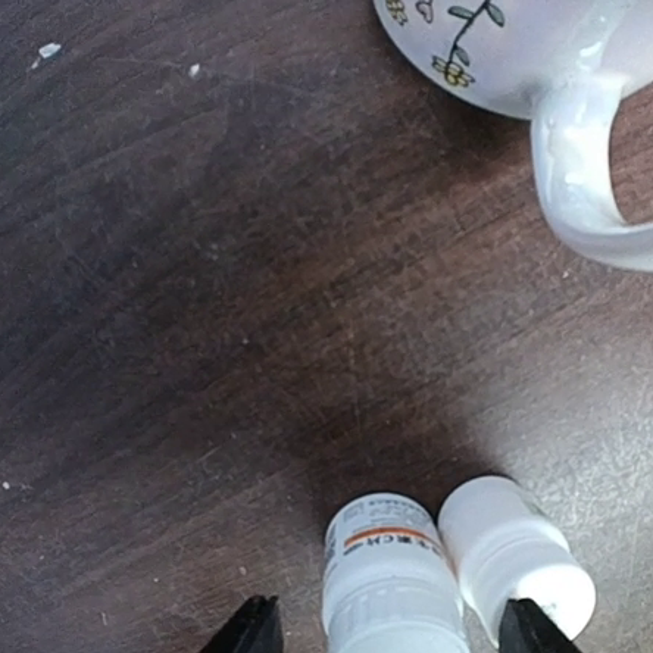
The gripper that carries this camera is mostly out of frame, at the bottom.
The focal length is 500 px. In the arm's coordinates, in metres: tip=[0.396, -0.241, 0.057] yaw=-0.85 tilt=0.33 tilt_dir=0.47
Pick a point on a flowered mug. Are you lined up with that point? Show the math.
Flowered mug: pixel (639, 133)
Where the gripper would land: (392, 625)
Error right in the image: about 0.081 m
Error up in the image: about 0.122 m
Image right, in the arm's axes = (cos(yaw), sin(yaw)) = (cos(-0.85), sin(-0.85)) = (0.660, -0.751)
Image up, in the arm's axes = (-sin(yaw), cos(yaw)) = (0.751, 0.660)
Move = error right * image right + error up * image up = 0.081 * (0.660, -0.751) + 0.122 * (0.751, 0.660) = (0.145, 0.020) m
New position = tip + move = (0.396, -0.241) + (0.145, 0.020) = (0.541, -0.221) m
Distance to move = sqrt(0.145^2 + 0.020^2) = 0.146 m
Lined up (within 0.02 m)? 0.146 >= 0.02, so no
